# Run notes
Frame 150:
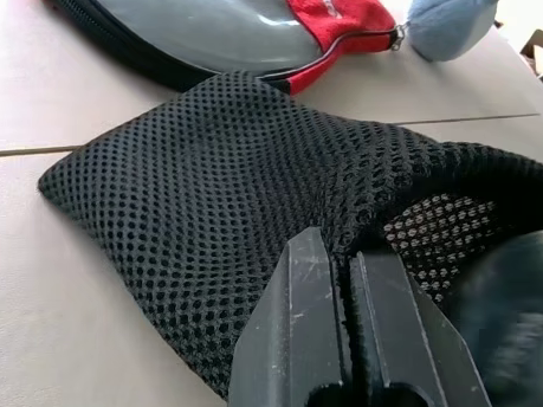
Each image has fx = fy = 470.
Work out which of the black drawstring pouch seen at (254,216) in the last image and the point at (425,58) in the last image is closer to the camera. The black drawstring pouch seen at (254,216) in the last image.
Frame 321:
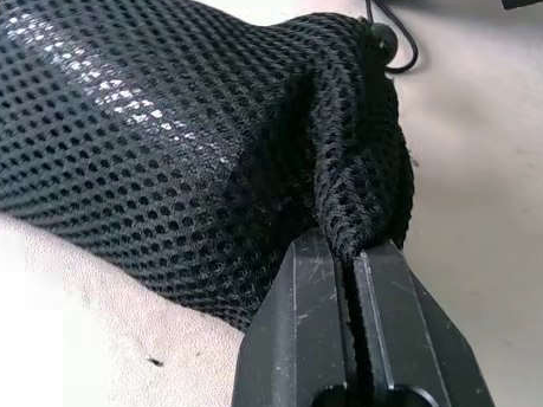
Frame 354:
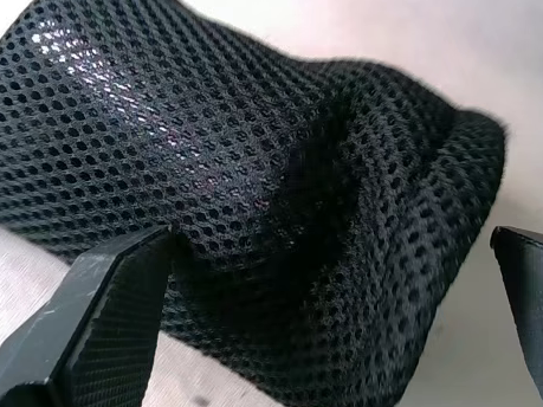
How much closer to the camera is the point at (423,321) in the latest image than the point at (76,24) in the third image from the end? 13.2 centimeters.
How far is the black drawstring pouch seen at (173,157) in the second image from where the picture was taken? 9.8 centimeters.
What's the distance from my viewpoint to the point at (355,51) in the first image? 32.9 centimeters.
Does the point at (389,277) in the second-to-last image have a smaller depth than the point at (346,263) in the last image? Yes.
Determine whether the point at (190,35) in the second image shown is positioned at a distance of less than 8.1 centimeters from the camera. No.
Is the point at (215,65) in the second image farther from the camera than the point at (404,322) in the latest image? Yes.
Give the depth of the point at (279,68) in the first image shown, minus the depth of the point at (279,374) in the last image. 14.7 centimeters.
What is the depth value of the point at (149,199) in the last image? 10.5 centimeters.
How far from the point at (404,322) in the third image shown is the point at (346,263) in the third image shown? 1.9 centimeters.
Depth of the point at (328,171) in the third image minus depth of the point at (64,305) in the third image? 3.5 centimeters.
